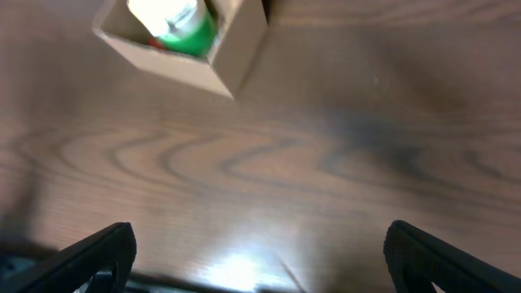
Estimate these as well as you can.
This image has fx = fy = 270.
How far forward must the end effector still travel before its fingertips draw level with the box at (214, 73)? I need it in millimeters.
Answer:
about 263 mm
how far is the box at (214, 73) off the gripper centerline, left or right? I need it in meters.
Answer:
left 0.056 m
